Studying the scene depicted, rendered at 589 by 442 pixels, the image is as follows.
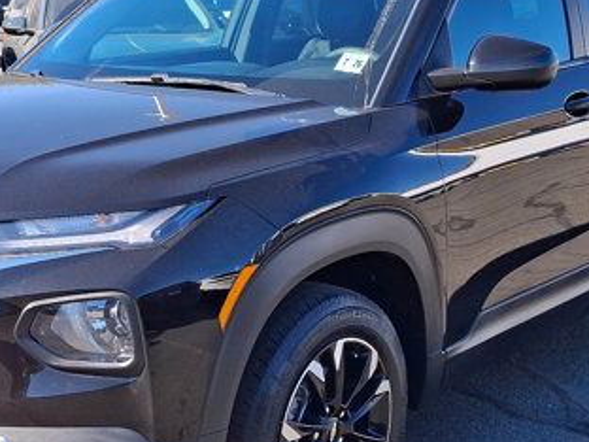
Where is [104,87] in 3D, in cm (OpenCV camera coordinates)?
(-60, -42, 362)

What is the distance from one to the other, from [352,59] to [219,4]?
2.35 ft

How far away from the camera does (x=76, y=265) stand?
256cm

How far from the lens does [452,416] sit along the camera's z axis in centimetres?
435

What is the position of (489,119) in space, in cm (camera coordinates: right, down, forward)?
(62, -32, 366)

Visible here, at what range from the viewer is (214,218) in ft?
8.99

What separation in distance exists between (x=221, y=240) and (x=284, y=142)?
428 millimetres

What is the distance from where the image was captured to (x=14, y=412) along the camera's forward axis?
2562 mm

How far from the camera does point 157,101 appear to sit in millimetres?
3382

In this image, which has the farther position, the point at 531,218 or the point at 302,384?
the point at 531,218

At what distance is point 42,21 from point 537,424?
7261 mm

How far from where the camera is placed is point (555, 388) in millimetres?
4709

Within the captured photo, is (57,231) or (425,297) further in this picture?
(425,297)

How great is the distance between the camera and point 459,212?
138 inches

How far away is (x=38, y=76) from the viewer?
3.94 m

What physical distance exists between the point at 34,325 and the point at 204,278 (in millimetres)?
402

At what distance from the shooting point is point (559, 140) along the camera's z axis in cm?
399

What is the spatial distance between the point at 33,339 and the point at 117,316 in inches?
7.8

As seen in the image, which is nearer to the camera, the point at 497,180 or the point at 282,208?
the point at 282,208

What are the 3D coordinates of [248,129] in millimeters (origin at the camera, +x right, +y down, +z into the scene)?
(-124, -245, 3062)

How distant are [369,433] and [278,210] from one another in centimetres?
81
